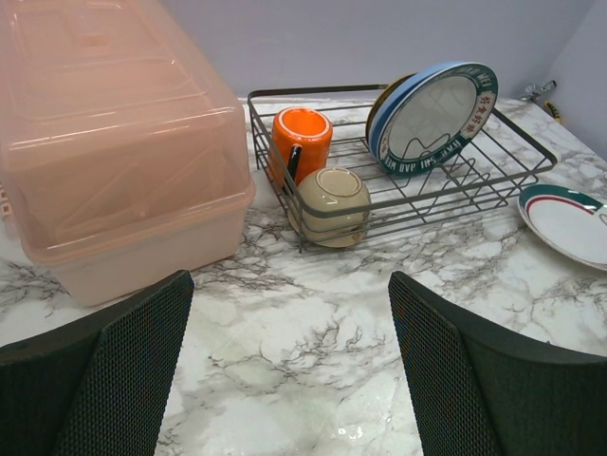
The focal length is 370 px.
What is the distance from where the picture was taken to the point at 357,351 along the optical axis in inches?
16.32

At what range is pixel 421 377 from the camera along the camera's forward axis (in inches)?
4.37

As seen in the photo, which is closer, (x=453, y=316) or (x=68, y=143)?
(x=453, y=316)

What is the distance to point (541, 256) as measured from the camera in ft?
1.832

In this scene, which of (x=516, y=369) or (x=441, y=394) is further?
(x=441, y=394)

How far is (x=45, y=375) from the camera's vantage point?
0.067m

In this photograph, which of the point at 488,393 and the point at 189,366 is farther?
the point at 189,366

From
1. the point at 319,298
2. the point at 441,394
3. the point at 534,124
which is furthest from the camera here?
the point at 534,124

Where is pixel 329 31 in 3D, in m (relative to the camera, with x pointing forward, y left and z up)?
(0.683, -0.044, 0.371)

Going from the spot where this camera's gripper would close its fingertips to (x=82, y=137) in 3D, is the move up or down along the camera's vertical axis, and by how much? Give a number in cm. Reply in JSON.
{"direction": "up", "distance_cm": 9.0}

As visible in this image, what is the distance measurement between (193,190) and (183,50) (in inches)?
5.89

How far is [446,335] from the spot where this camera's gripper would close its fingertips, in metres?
0.071

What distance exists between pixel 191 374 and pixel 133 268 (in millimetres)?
123

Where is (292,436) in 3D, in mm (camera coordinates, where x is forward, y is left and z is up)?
(348, 13, -192)

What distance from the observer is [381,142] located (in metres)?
0.537

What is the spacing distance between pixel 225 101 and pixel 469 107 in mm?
404

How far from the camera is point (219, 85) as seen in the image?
1.144 ft

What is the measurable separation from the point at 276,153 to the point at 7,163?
28.3 cm

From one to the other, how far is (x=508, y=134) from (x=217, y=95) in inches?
27.41

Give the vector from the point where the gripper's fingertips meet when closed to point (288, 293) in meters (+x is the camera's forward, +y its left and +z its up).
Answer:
(0.302, 0.014, -0.054)

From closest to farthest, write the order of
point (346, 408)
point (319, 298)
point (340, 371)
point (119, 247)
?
point (119, 247) < point (346, 408) < point (340, 371) < point (319, 298)

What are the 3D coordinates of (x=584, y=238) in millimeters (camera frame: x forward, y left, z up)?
(598, -454, -10)

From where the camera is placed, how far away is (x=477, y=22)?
74.7cm

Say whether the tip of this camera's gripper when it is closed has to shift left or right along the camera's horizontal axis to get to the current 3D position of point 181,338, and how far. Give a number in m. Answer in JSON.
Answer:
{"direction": "left", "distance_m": 0.041}

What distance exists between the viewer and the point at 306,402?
37.0 centimetres

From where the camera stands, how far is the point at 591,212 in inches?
24.74

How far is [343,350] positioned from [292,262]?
5.07 inches
